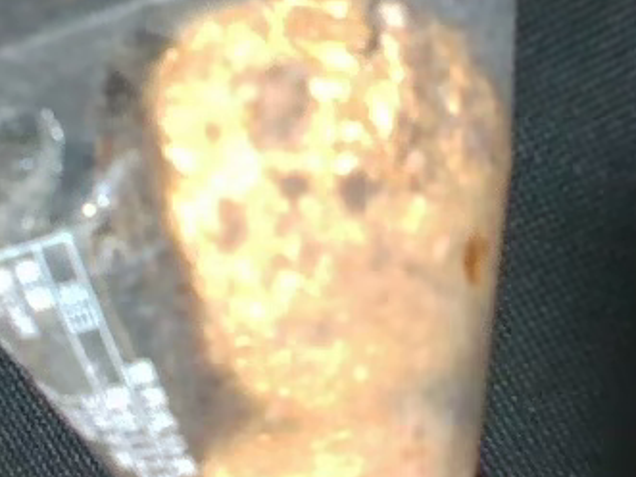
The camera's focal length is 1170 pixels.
Can you tell how far the spot at <585, 277> is from the camera? (Unit: millimetres) No need to be exact.
In this image, the depth of the spot at <585, 277> is roughly 252 millimetres.
Tell me how far into the scene the spot at <77, 445> sits, measured from the camera. (Unit: millimetres) No need to be exact.
The z-distance from the camera to the spot at <77, 445> is 261 millimetres.
how far away is the spot at <581, 474> from the camera in this shot
(Unit: millimetres) No need to be exact.
In this image, the depth of the spot at <581, 474> is roughly 260 millimetres.
Compute the norm of the vector from the spot at <581, 474> to the spot at <613, 456>. (Unit: millimetres) No need to be exact.
The distance from the spot at <581, 474> to the spot at <613, 456> is 8 millimetres.
How far off is the spot at <629, 295> from whoever took this picture? (Unit: millimetres) No need to be exact.
Seen from the camera, the spot at <629, 295> lies at a depth of 252 millimetres.
